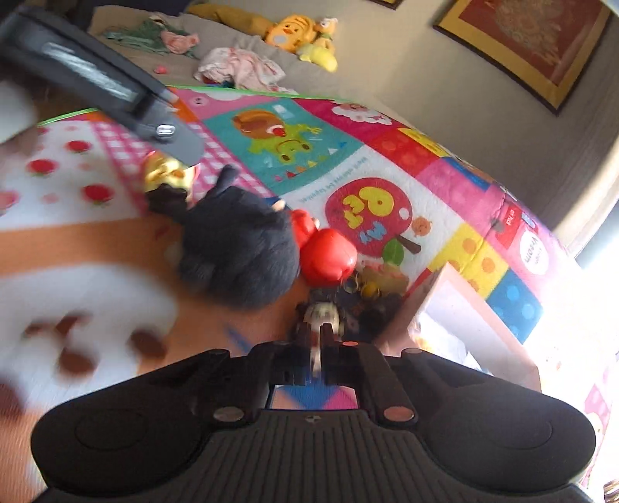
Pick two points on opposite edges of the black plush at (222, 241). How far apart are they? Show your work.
True size ≈ 6.8 cm
Edge pixels: (178, 260), (287, 214)
Apparent size = √((287 - 178)² + (260 - 214)²) = 118 px
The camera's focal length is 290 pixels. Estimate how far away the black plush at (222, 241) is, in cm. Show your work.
Depth = focal length × true size / apparent size = 290 × 6.8 / 118 = 16.7 cm
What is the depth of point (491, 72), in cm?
87.1
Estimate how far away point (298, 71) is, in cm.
106.5
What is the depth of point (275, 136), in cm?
42.9
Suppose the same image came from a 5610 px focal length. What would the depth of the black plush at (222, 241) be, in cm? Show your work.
Depth = focal length × true size / apparent size = 5610 × 6.8 / 118 = 323.3 cm
